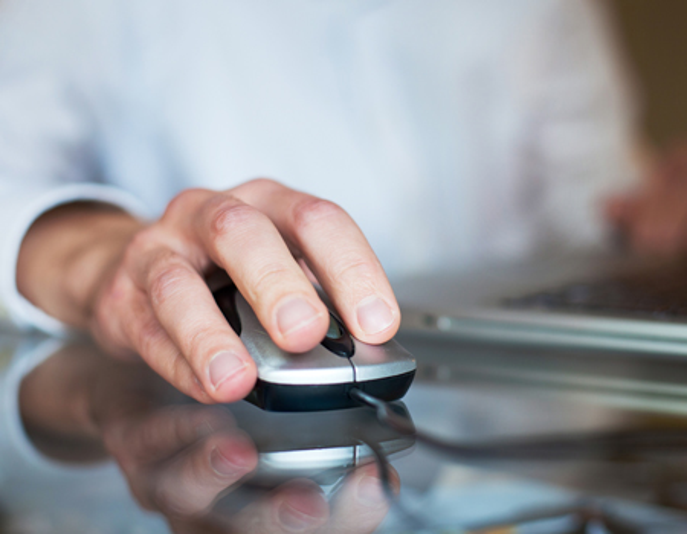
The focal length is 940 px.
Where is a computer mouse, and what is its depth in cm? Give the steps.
Location: (316, 365)
Edges: (217, 304), (408, 388)
Size in the image = √((408 − 217)² + (388 − 304)²) = 209 px
Actual size ≈ 7.6 cm
Depth = focal length × actual size / size in the image = 940 × 7.6 / 209 = 34.2 cm
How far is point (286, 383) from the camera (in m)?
0.334
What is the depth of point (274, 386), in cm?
33.6
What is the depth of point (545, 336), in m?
0.443
